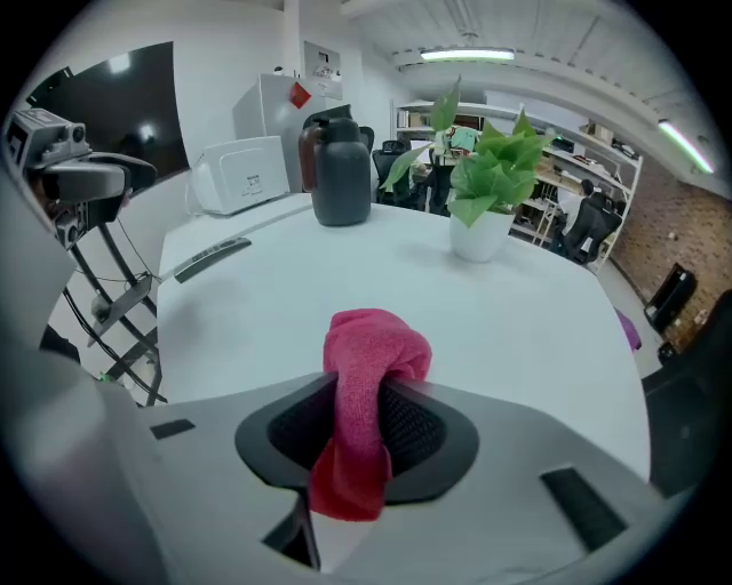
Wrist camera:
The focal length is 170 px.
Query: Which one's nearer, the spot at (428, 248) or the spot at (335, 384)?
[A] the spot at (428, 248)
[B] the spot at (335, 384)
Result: B
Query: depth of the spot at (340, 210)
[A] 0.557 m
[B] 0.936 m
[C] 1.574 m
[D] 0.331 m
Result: D
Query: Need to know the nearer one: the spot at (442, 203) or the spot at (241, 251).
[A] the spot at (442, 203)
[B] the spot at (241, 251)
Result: B
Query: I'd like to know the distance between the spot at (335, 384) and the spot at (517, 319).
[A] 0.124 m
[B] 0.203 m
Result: B
